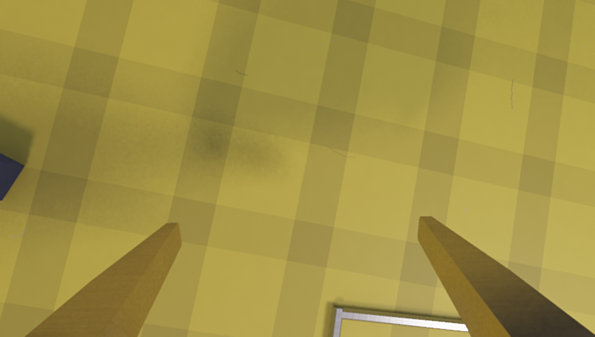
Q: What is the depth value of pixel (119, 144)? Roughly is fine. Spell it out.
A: Seven inches.
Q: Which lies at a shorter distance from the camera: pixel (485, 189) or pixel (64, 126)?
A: Pixel (64, 126).
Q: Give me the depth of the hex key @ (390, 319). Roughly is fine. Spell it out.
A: Seven inches.
